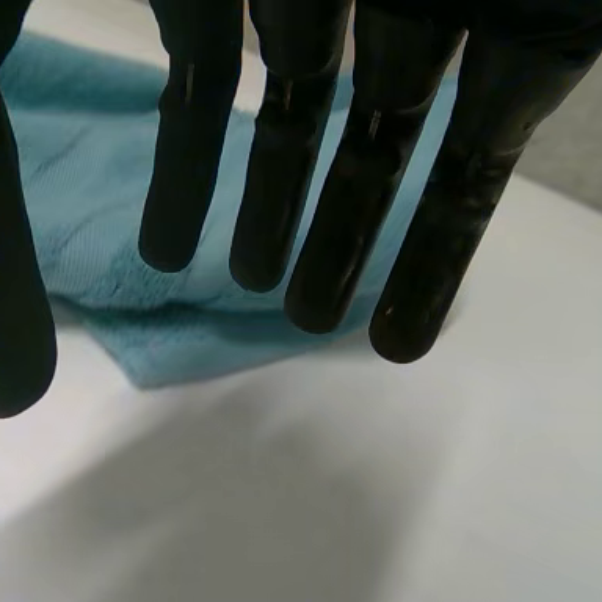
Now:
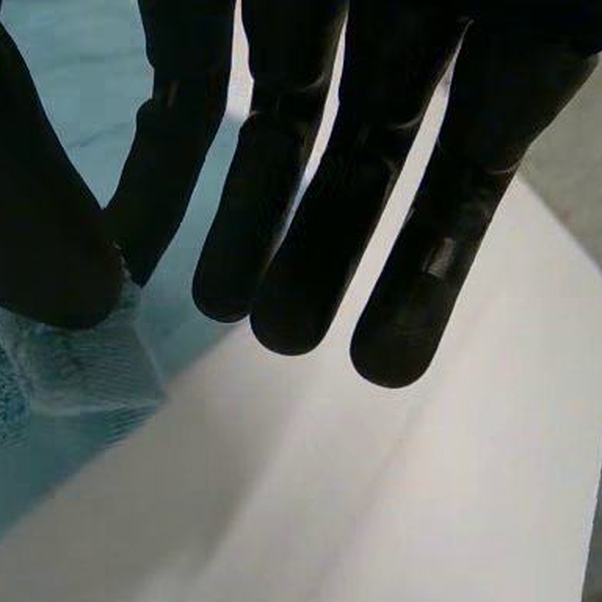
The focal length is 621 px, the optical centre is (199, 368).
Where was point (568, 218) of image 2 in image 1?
out of view
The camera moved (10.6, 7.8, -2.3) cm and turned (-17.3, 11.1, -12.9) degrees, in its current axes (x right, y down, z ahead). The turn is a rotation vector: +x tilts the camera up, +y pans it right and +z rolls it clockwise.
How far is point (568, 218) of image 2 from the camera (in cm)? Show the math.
In image 1: out of view, so can't triangulate
Depth by eye: about 59.7 cm
